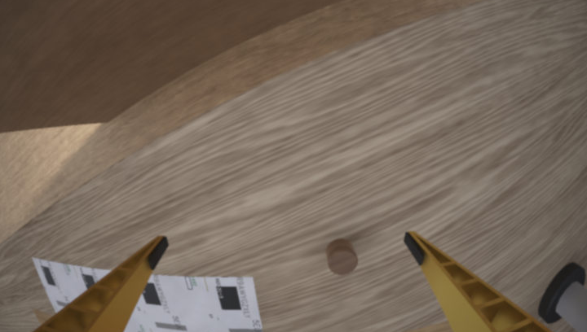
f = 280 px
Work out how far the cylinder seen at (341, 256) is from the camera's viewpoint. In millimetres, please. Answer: about 193 mm
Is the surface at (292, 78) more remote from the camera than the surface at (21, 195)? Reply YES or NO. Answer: NO
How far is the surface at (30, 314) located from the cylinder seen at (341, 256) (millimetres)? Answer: about 482 mm
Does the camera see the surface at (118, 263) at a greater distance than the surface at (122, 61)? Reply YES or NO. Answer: NO
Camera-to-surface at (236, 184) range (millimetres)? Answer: about 205 mm
